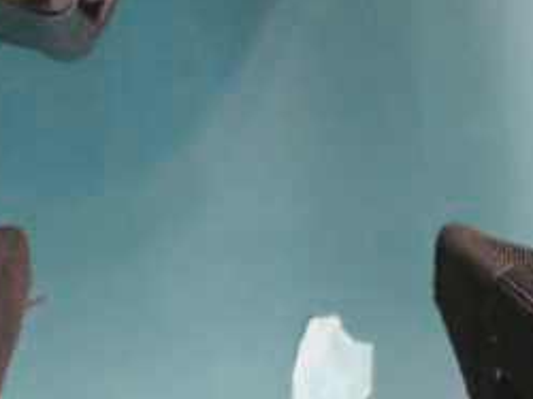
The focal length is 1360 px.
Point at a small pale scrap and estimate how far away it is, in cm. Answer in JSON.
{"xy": [331, 376], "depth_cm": 20.3}
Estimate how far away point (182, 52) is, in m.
0.207
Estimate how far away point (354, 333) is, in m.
0.204
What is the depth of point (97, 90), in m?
0.206
